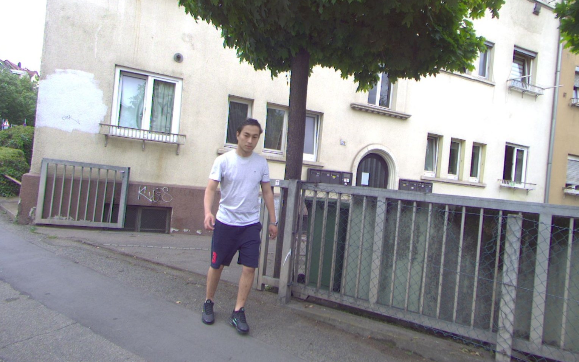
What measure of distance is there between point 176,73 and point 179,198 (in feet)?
7.90

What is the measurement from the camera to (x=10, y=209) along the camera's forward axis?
23.8 feet

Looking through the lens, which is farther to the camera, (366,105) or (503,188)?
(503,188)

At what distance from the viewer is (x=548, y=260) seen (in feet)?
8.74

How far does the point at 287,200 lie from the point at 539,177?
1121 cm

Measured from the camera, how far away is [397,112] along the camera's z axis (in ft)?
30.9

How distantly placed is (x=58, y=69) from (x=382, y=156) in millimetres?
7127

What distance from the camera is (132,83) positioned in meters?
7.59

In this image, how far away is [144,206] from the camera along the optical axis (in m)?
7.50

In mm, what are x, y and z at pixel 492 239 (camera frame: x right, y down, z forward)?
(1700, 469, 3004)

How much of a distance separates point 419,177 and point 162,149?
649cm

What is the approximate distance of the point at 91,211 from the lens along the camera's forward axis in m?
7.12

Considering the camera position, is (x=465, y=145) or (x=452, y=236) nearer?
(x=452, y=236)

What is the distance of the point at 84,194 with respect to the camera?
7.05 meters

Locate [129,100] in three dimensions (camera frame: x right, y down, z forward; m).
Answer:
(-3.11, -1.53, 7.59)

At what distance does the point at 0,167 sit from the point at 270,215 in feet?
27.5

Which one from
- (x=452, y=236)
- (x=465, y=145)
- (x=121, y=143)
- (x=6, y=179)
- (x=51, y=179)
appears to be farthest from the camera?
(x=465, y=145)

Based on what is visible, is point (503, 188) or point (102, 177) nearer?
point (102, 177)

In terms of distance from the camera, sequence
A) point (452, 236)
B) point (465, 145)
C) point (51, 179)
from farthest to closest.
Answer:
point (465, 145) > point (51, 179) > point (452, 236)

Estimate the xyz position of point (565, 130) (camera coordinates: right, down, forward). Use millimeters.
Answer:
(9374, -1638, 12017)

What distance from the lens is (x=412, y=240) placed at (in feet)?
10.8

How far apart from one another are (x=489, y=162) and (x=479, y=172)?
38 cm

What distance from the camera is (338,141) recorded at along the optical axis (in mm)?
9023
